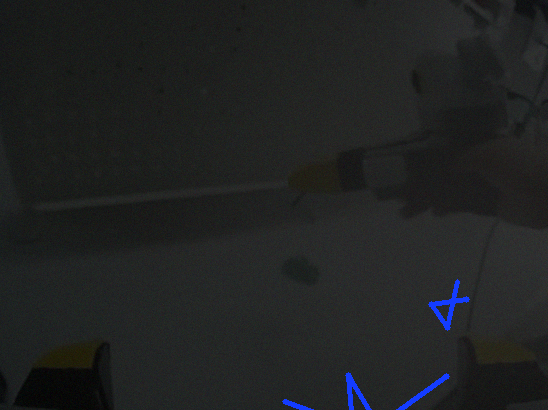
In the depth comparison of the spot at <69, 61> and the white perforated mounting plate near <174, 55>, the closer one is the spot at <69, 61>.
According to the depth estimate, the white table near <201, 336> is 281 millimeters from the camera.
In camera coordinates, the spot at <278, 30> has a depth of 327 millimeters.
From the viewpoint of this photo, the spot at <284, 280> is 360 millimeters away.
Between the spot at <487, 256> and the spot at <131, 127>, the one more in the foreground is the spot at <131, 127>.
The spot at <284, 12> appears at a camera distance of 313 millimeters.
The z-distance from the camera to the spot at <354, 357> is 296 millimeters.
